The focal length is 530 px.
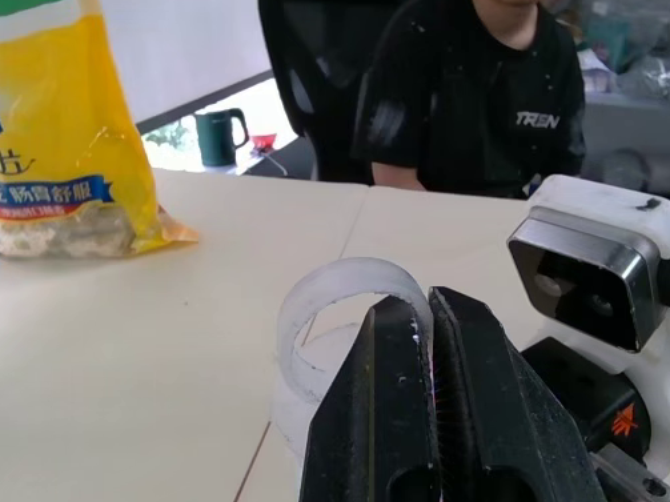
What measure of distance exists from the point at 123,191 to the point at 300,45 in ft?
2.312

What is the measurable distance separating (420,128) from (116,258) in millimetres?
567

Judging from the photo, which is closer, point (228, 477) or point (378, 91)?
point (228, 477)

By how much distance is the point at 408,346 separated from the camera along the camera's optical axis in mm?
74

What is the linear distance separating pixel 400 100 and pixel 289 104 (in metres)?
0.314

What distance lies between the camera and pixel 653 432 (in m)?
0.169

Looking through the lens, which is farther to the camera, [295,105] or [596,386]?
[295,105]

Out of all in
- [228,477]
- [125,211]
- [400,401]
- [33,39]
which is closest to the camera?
[400,401]

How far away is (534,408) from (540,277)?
0.103 m

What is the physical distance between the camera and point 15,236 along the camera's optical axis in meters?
0.488

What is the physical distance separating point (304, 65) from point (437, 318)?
108.9cm

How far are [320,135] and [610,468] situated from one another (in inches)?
40.64

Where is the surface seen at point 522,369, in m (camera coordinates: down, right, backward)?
(0.017, 0.026, -0.071)

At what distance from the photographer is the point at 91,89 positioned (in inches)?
17.83

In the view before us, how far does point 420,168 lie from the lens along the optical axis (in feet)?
3.100

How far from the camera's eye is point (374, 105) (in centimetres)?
90.3

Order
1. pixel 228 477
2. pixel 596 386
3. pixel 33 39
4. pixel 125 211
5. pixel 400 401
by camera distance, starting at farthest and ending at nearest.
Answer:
pixel 125 211 > pixel 33 39 > pixel 228 477 > pixel 596 386 > pixel 400 401

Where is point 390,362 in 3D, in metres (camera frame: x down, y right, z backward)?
(0.015, 0.008, -0.071)

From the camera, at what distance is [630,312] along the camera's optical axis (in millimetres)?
137

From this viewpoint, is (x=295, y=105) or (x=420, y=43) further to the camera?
(x=295, y=105)

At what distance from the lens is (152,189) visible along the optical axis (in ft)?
1.743

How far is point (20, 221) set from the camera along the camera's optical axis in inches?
18.78

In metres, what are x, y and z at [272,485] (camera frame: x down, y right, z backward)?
(0.139, -0.037, -0.307)
